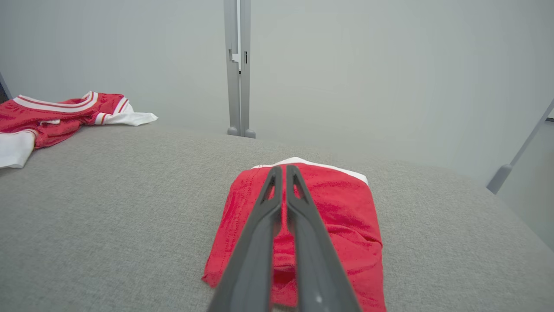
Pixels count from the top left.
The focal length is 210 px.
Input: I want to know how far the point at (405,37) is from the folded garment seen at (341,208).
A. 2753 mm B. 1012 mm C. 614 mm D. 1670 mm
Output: C
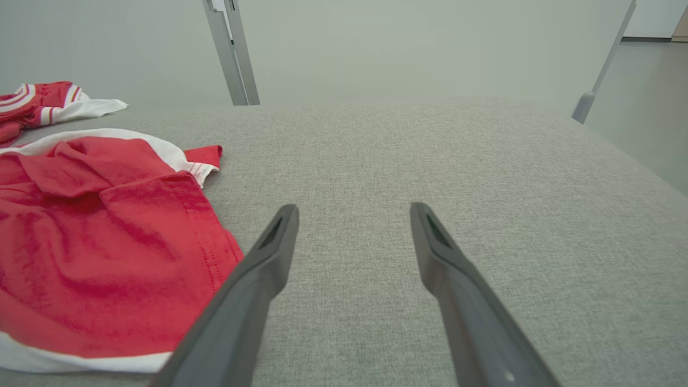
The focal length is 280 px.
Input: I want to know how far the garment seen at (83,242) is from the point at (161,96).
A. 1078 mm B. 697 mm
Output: B
